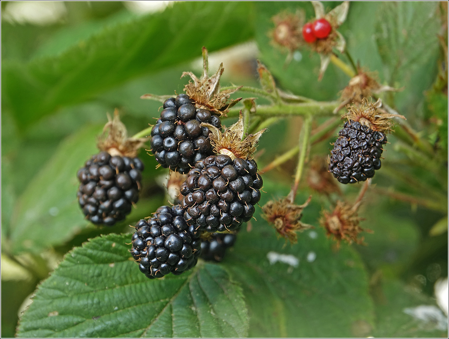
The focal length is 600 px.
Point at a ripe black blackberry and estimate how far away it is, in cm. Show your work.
Pixel: (188, 119)
Edge pixels: (164, 166), (221, 64)
Size in pixels = sqrt((221 - 164)^2 + (166 - 64)^2) = 117 px
Physical size ≈ 3.1 cm
Distance from the camera = focal length * physical size / size in pixels = 600 * 3.1 / 117 = 15.9 cm
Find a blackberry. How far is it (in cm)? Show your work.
Pixel: (221, 193)
Edge pixels: (186, 219), (256, 165)
Size in pixels = sqrt((256 - 186)^2 + (219 - 165)^2) = 88 px
Physical size ≈ 2.2 cm
Distance from the camera = focal length * physical size / size in pixels = 600 * 2.2 / 88 = 15.0 cm
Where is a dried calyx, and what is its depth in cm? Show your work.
Pixel: (209, 90)
Edge pixels: (202, 48), (226, 114)
Size in pixels = sqrt((226 - 202)^2 + (114 - 48)^2) = 70 px
Physical size ≈ 1.9 cm
Distance from the camera = focal length * physical size / size in pixels = 600 * 1.9 / 70 = 16.3 cm
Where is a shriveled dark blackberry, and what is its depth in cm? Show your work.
Pixel: (361, 142)
Edge pixels: (342, 183), (379, 99)
Size in pixels = sqrt((379 - 342)^2 + (183 - 99)^2) = 92 px
Physical size ≈ 2.4 cm
Distance from the camera = focal length * physical size / size in pixels = 600 * 2.4 / 92 = 15.7 cm
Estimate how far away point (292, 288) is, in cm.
21.2
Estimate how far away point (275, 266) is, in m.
0.214
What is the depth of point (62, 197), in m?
0.233
